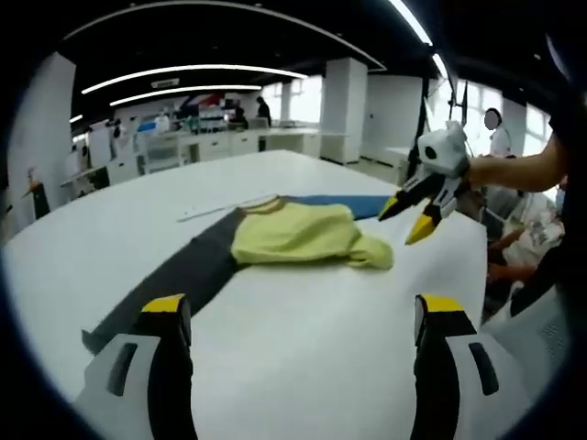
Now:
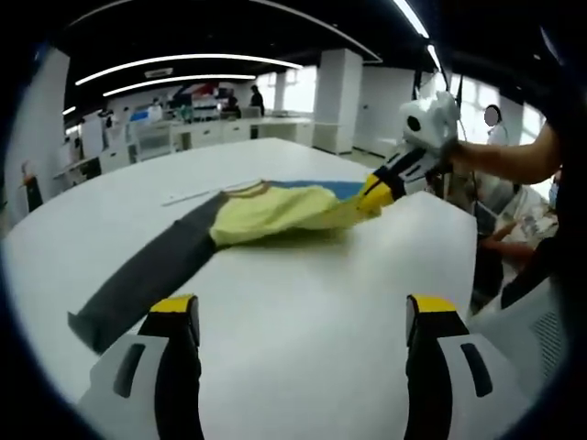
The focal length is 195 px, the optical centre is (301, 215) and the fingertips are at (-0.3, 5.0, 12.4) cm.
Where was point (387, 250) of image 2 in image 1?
[401, 261]
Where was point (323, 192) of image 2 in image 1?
[341, 209]
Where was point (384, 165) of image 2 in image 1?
[403, 189]
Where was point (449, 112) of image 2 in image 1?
[458, 136]
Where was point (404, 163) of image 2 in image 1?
[422, 187]
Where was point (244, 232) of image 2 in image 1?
[265, 251]
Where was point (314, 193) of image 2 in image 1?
[332, 211]
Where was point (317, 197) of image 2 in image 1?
[336, 214]
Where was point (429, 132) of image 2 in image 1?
[444, 158]
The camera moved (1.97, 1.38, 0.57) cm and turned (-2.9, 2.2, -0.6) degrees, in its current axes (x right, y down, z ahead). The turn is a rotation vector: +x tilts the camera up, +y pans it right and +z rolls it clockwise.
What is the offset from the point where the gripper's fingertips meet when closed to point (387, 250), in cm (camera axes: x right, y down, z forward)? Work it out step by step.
Match in image 1: (401, 261)
Lens distortion: too large to triangulate
Depth by eye ≈ 30.9 cm
Right of the camera ≈ 14.7 cm
Down from the camera ≈ 6.0 cm
From the fingertips = (right, down, depth) − fingertips = (14.7, 6.0, 30.9) − (-0.3, 5.0, 12.4) = (15.0, 1.0, 18.5) cm
Between the fingers? no
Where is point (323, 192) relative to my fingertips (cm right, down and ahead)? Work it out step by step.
Match in image 1: (341, 209)
Lens distortion: too large to triangulate
Depth by eye ≈ 33.6 cm
Right of the camera = (x − centre x) × depth ÷ focal length = (323 − 301) × 33.6 ÷ 195 = 3.8 cm
Down from the camera = (y − centre y) × depth ÷ focal length = (192 − 215) × 33.6 ÷ 195 = -4.0 cm
From the fingertips = (right, down, depth) − fingertips = (3.8, -4.0, 33.6) − (-0.3, 5.0, 12.4) = (4.1, -9.0, 21.2) cm
Between the fingers? no
